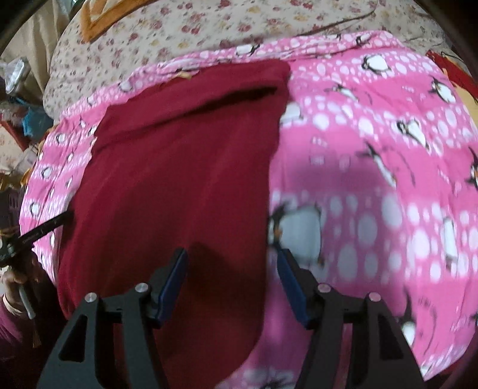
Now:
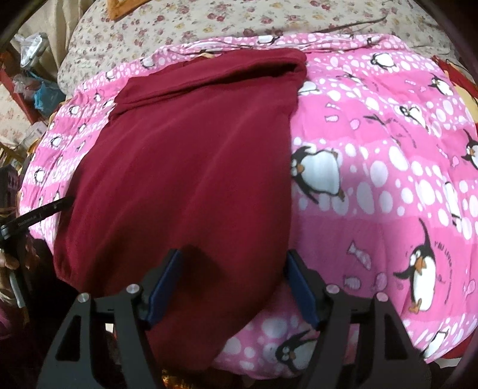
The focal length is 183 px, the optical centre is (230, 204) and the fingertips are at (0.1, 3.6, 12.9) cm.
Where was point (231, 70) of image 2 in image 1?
[204, 99]
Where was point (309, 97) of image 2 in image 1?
[292, 132]
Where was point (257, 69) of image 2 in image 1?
[234, 95]
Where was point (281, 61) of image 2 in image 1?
[258, 85]
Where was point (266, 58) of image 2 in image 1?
[242, 82]
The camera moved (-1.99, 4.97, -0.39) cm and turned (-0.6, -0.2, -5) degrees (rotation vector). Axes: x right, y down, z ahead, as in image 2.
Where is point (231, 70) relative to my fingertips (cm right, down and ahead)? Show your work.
Same point in image 1: (204, 99)
Lens distortion: too large to triangulate
Estimated depth ≈ 20.7 cm
Right of the camera ≈ 0.0 cm
Down from the camera ≈ -18.8 cm
From the fingertips = (right, down, depth) - fingertips = (0.0, -18.8, 20.7) - (0.1, 3.6, 12.9) = (-0.1, -22.4, 7.8) cm
Would closing now pinch that exact spot? no
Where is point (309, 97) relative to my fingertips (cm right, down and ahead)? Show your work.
Same point in image 1: (292, 132)
Lens distortion: too large to triangulate
Estimated depth ≈ 16.7 cm
Right of the camera ≈ 8.9 cm
Down from the camera ≈ -12.0 cm
From the fingertips = (right, down, depth) - fingertips = (8.9, -12.0, 16.7) - (0.1, 3.6, 12.9) = (8.8, -15.6, 3.8) cm
Would closing now pinch that exact spot? no
